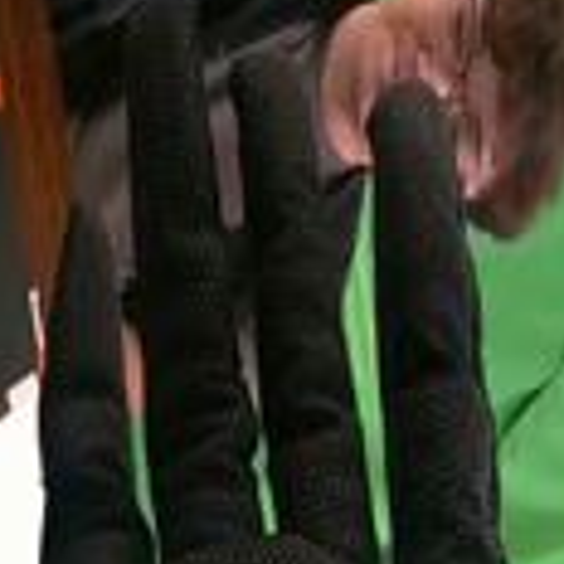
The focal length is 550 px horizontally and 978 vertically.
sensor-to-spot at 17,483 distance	0.34 m
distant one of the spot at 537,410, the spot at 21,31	The spot at 537,410
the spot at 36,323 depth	0.40 m
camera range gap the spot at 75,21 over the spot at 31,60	0.09 m
